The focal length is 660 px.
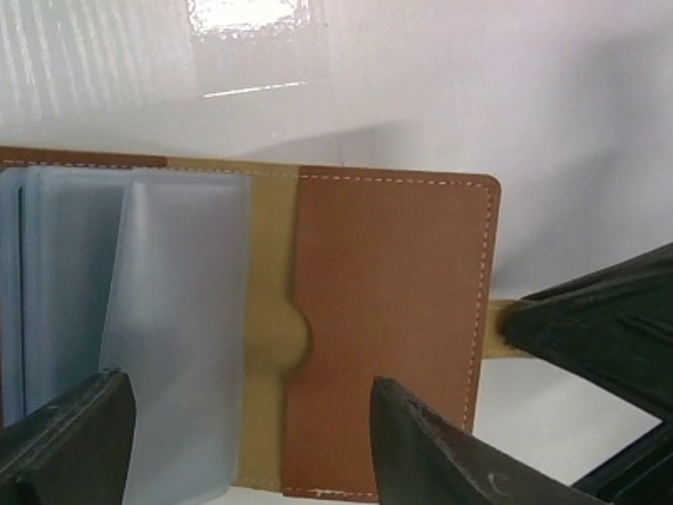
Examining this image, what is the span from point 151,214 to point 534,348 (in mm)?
139

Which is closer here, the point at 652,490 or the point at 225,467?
the point at 225,467

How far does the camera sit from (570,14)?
0.941 ft

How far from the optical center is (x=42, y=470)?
8.6 centimetres

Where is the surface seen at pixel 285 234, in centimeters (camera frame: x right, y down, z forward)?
(-1.5, -0.5, 18.7)

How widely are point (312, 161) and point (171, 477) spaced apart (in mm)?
106

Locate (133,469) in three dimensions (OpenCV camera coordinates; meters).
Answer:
(-0.053, 0.056, 0.163)

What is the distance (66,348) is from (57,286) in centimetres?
1.5

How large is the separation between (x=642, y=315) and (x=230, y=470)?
13.6cm

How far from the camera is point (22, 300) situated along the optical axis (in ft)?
0.496

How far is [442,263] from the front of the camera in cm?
19.2

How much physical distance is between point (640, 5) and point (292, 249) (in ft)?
0.734

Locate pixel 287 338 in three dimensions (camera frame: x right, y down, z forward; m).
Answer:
(-0.015, 0.025, 0.192)

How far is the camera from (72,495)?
3.87 inches

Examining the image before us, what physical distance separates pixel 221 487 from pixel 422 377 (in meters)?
0.069

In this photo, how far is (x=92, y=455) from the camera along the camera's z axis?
110mm

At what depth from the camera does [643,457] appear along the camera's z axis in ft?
1.244

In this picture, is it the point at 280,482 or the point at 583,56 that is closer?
the point at 280,482

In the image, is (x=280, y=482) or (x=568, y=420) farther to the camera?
(x=568, y=420)

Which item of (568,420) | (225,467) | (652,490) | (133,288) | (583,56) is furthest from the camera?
(652,490)

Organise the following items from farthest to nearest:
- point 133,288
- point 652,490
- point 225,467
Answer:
point 652,490, point 225,467, point 133,288

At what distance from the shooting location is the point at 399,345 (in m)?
0.197

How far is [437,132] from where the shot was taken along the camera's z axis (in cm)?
24.8
